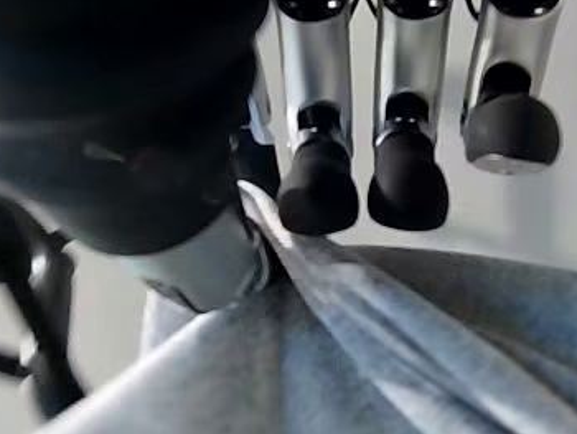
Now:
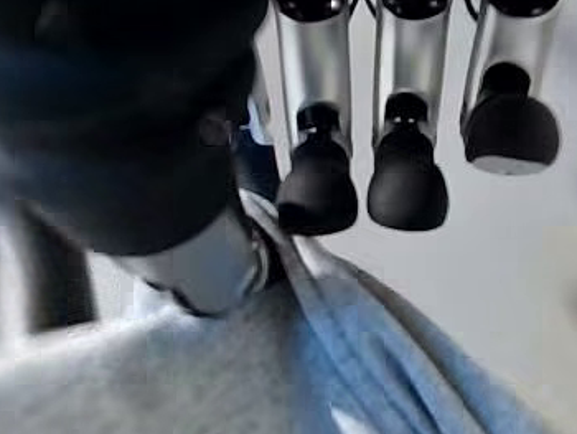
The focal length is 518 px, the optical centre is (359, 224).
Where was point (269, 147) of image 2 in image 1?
on the gripper
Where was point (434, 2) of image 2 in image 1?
on the gripper
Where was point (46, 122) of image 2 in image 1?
on the gripper
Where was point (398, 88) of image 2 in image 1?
on the gripper
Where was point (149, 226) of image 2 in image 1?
on the gripper
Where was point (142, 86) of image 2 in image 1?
on the gripper
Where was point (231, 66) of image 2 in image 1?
on the gripper
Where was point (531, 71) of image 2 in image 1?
on the gripper
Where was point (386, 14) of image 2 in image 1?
on the gripper
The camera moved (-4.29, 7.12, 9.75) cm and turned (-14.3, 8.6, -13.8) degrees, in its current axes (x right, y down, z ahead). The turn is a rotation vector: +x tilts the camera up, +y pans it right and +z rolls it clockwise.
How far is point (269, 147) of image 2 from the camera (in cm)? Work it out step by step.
In image 1: it moves with the camera, so can't triangulate
Estimated depth ≈ 14.8 cm
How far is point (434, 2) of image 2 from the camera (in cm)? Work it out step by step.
In image 1: it moves with the camera, so can't triangulate
Estimated depth ≈ 11.9 cm
